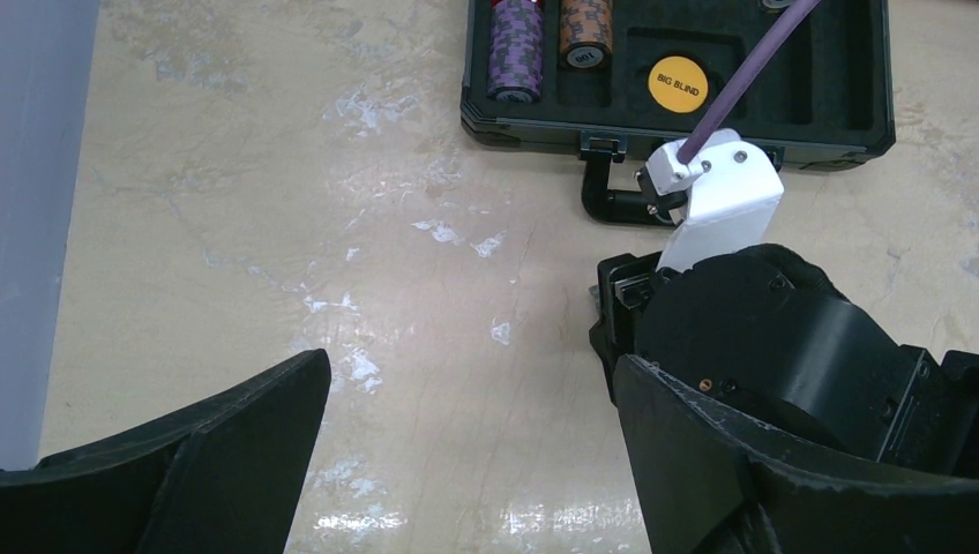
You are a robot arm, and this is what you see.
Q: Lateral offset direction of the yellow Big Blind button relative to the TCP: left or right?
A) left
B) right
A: B) right
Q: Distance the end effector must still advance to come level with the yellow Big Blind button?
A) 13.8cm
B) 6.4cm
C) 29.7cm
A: C) 29.7cm
